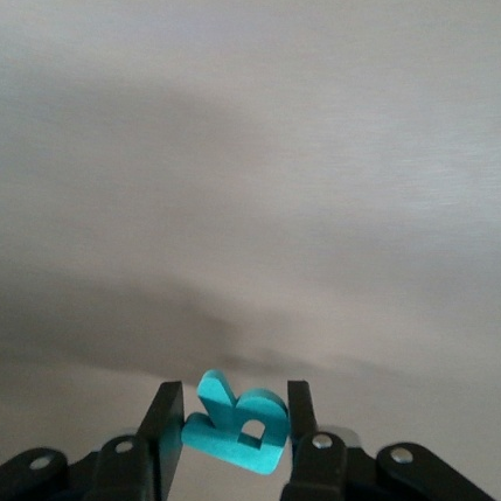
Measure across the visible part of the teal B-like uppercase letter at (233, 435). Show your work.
Actual size: about 2.4 cm
Edges: (224, 460), (252, 389)
Apparent size = sqrt((252 - 224)^2 + (460 - 389)^2) = 76 px
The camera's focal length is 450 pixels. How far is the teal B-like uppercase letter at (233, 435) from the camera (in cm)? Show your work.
Depth = focal length * actual size / apparent size = 450 * 2.4 / 76 = 14.2 cm
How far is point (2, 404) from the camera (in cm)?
19.7
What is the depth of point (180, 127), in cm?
17.8
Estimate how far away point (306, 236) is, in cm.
18.9
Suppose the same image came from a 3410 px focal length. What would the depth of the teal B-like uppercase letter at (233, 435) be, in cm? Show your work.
Depth = focal length * actual size / apparent size = 3410 * 2.4 / 76 = 107.7 cm
